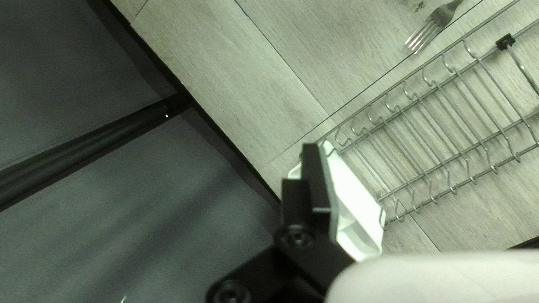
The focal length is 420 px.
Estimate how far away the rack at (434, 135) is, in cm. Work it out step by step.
Actual span ~ 16.5 cm
Edge pixels: (453, 42), (529, 151)
Span in the image = sqrt((529 - 453)**2 + (151 - 42)**2) = 133 px
Depth = focal length * actual span / span in the image = 420 * 16.5 / 133 = 52.1 cm
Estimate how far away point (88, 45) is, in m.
0.66
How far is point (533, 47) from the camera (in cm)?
47.1
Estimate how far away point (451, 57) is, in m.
0.51
